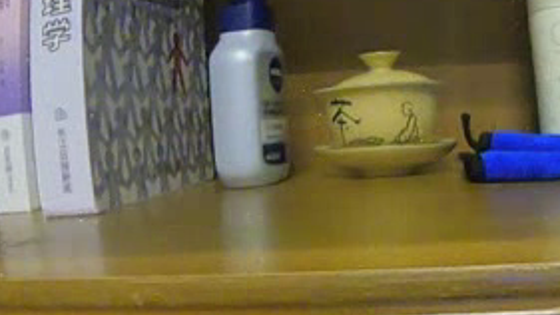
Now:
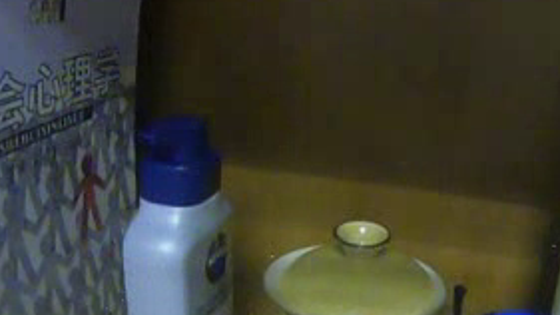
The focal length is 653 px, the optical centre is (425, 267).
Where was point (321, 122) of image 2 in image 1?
[341, 29]
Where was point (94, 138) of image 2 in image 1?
[181, 25]
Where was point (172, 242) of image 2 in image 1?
[244, 51]
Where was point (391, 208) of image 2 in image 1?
hidden
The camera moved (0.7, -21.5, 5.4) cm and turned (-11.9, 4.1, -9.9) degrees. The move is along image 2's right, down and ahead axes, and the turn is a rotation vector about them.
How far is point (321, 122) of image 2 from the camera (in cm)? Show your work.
In image 1: (341, 29)
Lens distortion: too large to triangulate
Depth by eye ~ 35.0 cm
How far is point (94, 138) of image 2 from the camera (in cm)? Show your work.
In image 1: (181, 25)
Lens distortion: too large to triangulate
Depth by eye ~ 26.9 cm
